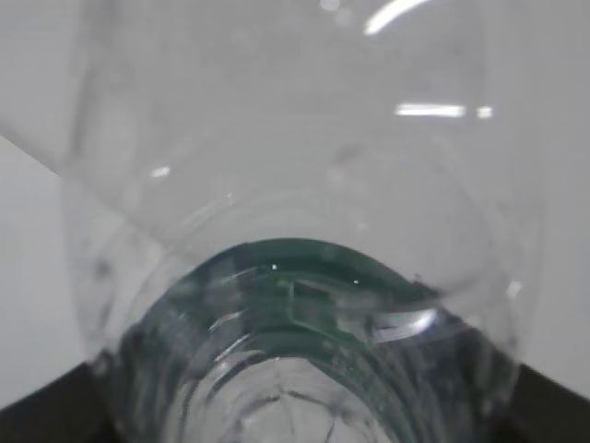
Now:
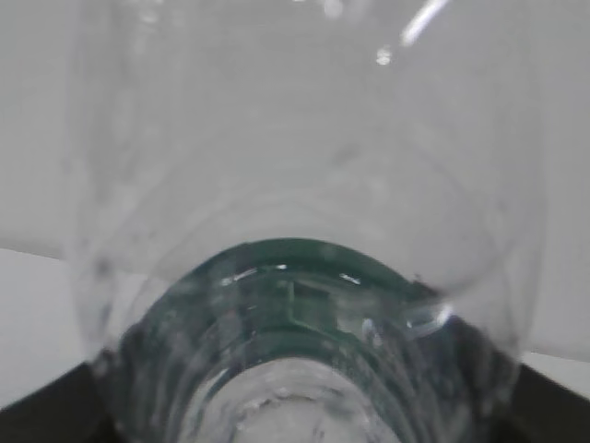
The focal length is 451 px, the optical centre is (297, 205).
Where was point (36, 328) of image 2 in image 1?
[54, 267]
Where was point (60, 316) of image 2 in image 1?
[78, 264]
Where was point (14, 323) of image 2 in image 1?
[36, 254]
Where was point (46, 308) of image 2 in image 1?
[68, 252]
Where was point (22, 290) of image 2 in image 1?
[53, 226]
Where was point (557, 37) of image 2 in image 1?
out of view
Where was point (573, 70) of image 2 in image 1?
out of view
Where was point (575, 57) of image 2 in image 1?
out of view
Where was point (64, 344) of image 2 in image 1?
[73, 293]
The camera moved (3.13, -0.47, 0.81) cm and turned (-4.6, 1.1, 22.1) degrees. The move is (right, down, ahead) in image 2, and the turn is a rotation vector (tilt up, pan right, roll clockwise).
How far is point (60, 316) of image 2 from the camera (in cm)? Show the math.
Same point in image 1: (78, 264)
Lens distortion: small
With the camera's turn undone = (78, 264) rotated by (4.6, -1.1, -22.1) degrees = (102, 308)
Disparity in x = 102 - 60 = 42 px
Pixels from centre = 102 - 297 = -195 px
Depth = (focal length * move right - pixels from centre * move ahead) / disparity = (451 * 3.13 - (-195) * 0.81) / 42 = (1411.63 - (-157.95)) / 42 = 1569.58 / 42 = 37.4 cm
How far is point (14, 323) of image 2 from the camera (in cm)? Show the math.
Same point in image 1: (36, 254)
Lens distortion: small
With the camera's turn undone = (36, 254) rotated by (4.6, -1.1, -22.1) degrees = (59, 315)
Disparity in x = 59 - 14 = 45 px
Pixels from centre = 59 - 297 = -238 px
Depth = (focal length * move right - pixels from centre * move ahead) / disparity = (451 * 3.13 - (-238) * 0.81) / 45 = (1411.63 - (-192.78)) / 45 = 1604.41 / 45 = 35.7 cm
